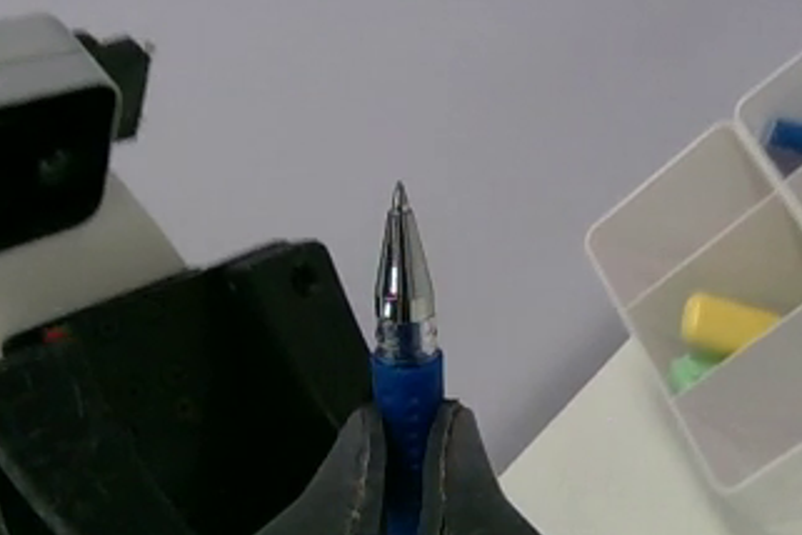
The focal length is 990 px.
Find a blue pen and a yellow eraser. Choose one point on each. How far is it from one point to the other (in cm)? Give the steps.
Blue pen: pixel (405, 366), depth: about 13.7 cm
Yellow eraser: pixel (715, 323), depth: about 43.7 cm
Difference across the image: about 12.3 cm
Depth difference = 43.7 - 13.7 = 30.0 cm
Straight-line distance = sqrt(difference across the image^2 + depth difference^2) = sqrt(12.3^2 + 30.0^2) = 32.4 cm
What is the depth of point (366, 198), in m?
0.63
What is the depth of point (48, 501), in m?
0.18
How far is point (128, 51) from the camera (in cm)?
20.4
